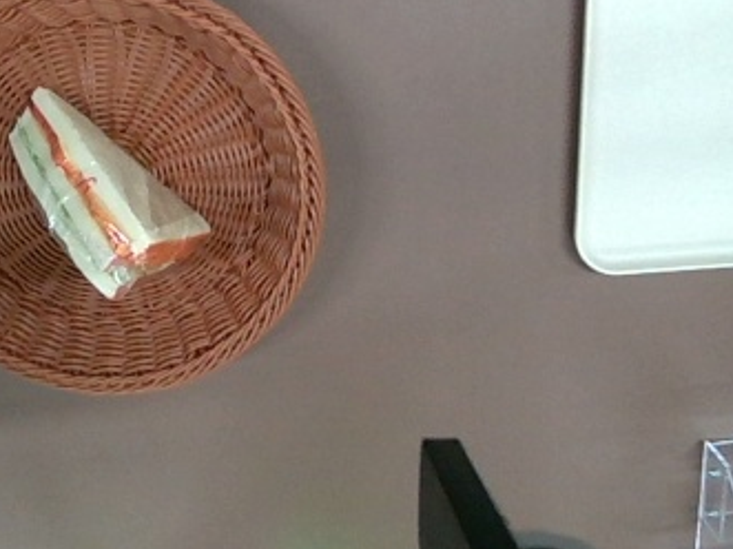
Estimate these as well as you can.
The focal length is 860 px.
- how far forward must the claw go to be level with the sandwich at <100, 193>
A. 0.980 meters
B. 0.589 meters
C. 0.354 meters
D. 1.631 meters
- C. 0.354 meters
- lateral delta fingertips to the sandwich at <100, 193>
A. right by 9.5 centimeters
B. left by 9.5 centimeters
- B. left by 9.5 centimeters
